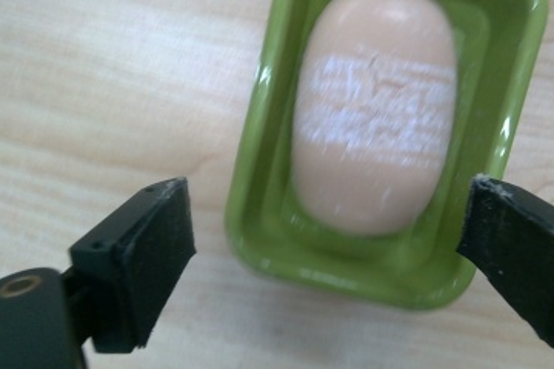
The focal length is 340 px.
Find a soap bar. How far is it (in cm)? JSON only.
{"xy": [376, 108], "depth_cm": 10.7}
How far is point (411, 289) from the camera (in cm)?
12.1
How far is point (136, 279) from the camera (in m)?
0.07
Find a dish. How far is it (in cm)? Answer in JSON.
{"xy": [268, 191], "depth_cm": 12.5}
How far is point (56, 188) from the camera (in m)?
0.16
